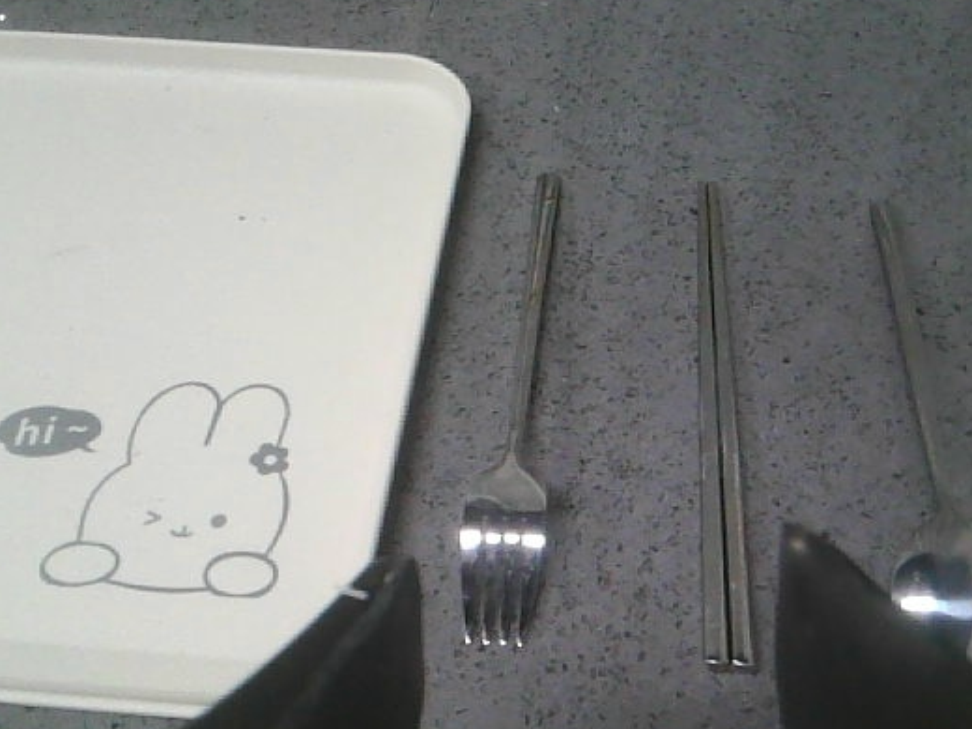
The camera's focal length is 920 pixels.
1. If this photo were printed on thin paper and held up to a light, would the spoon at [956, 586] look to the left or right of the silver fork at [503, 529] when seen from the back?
left
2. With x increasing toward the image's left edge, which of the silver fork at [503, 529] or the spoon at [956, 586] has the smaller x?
the spoon
